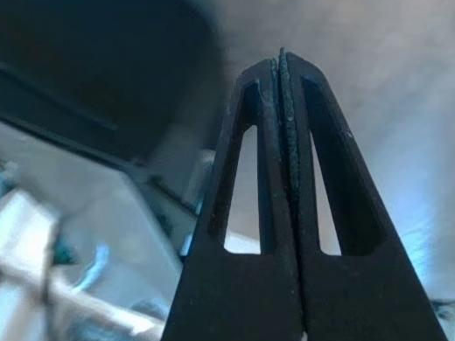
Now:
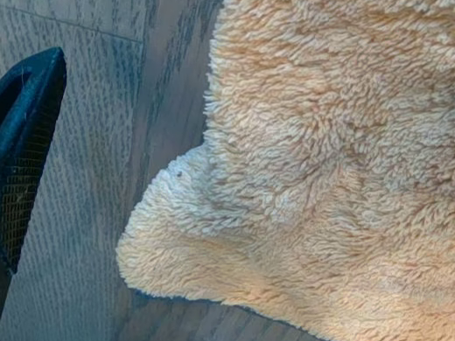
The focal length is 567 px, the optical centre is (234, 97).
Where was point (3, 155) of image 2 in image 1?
on the gripper
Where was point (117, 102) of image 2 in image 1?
out of view
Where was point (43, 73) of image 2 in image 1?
on the gripper
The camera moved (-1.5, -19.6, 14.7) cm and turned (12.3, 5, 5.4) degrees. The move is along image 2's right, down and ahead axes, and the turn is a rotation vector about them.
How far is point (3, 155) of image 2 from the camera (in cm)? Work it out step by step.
Match in image 1: it moves with the camera, so can't triangulate
Depth ≈ 8.7 cm
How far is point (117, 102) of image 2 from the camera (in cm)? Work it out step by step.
Match in image 1: out of view, so can't triangulate
Depth ≈ 17.4 cm
